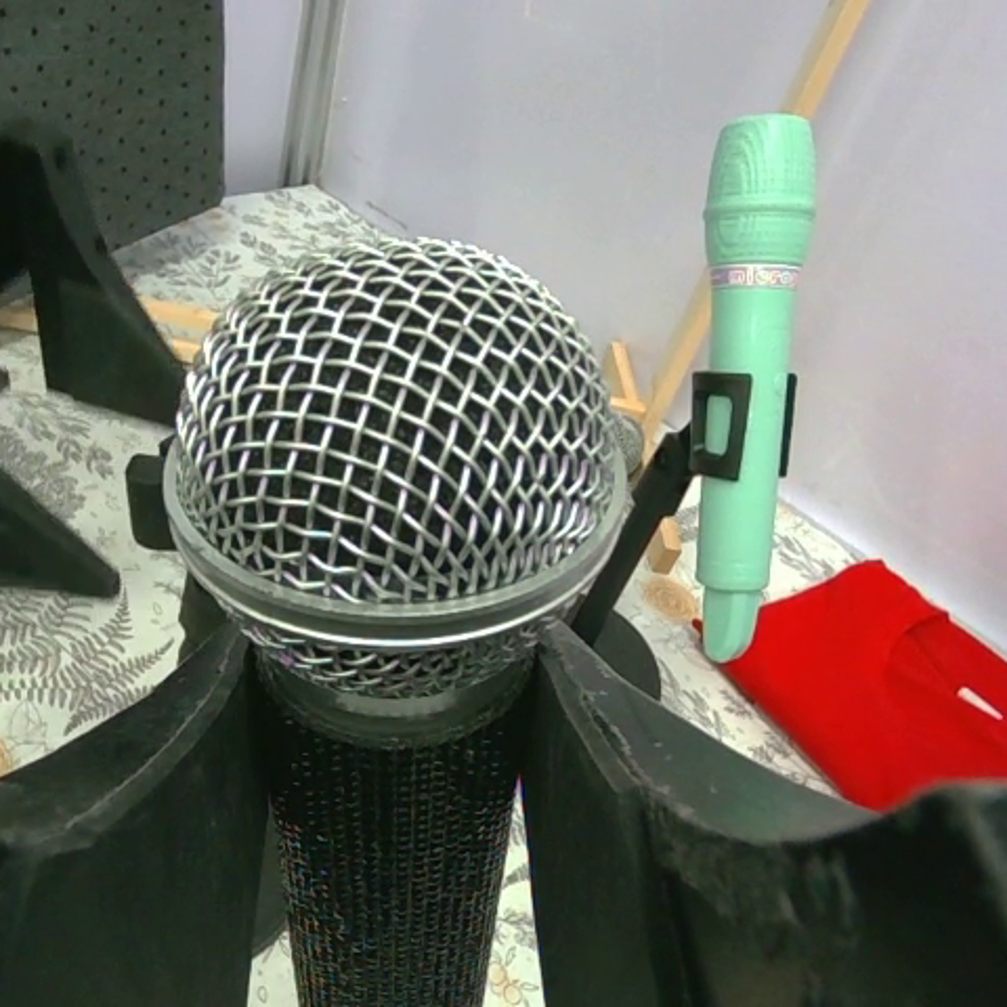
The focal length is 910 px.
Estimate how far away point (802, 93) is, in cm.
52.9
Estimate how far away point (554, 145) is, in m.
0.781
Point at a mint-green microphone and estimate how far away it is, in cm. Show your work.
Pixel: (760, 183)
Opposite edges: (721, 660), (766, 116)
Size in the image = √((766 - 721)² + (660 - 116)²) = 546 px
Real size ≈ 23.2 cm
Depth = focal length · real size / size in the image = 910 · 23.2 / 546 = 38.7 cm
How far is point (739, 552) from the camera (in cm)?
39.6
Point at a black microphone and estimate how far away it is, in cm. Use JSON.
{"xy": [395, 481], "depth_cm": 8.9}
